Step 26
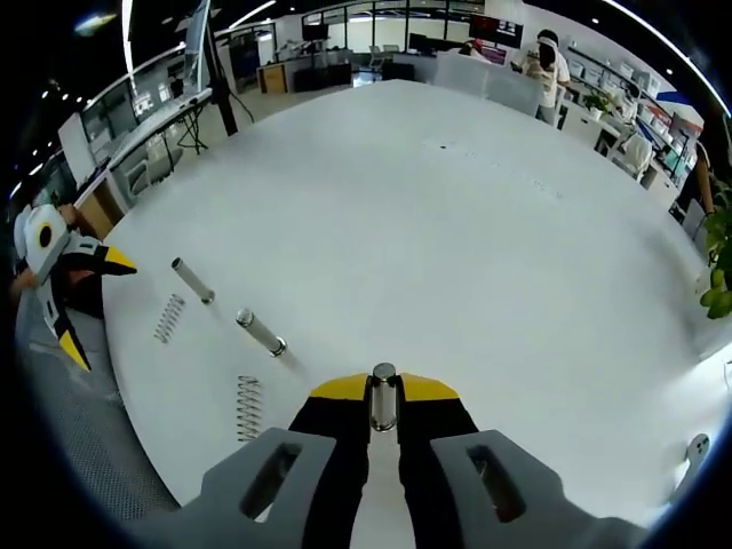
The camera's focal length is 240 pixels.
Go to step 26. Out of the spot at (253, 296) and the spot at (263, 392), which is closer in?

Going with the spot at (263, 392).

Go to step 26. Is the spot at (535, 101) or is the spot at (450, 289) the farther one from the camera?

The spot at (535, 101), it's more distant.

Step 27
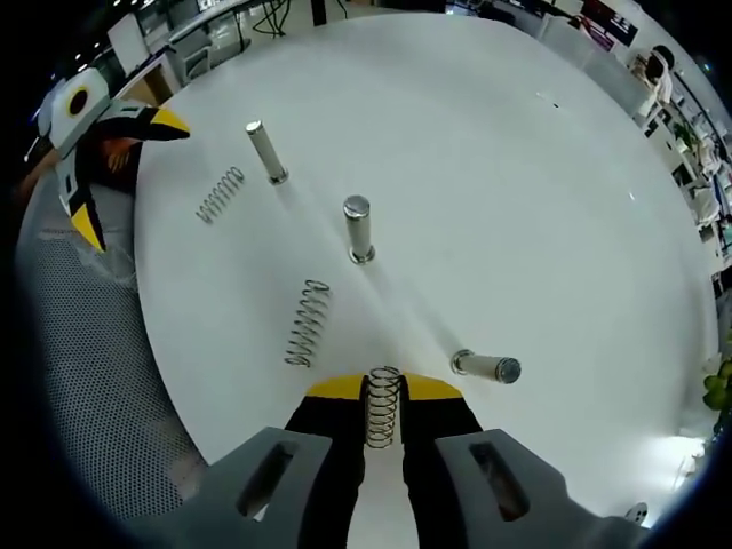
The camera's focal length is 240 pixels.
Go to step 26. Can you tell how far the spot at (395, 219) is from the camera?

The depth is 25.9cm.

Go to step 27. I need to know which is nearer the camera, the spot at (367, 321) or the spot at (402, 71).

The nearer one is the spot at (367, 321).

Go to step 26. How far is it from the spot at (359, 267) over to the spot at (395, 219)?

Roughly 7.4cm in a straight line.

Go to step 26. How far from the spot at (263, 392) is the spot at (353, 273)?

Best guess: 12.8cm.

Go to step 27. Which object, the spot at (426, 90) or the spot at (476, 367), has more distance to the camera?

The spot at (426, 90) is the farther one.

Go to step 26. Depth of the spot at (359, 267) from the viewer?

Around 22.0cm.

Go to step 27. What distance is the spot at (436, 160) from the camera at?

Somewhere near 18.3cm.

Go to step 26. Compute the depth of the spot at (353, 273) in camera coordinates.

Approximately 21.6cm.

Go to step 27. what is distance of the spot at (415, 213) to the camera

I'd estimate 16.7cm.

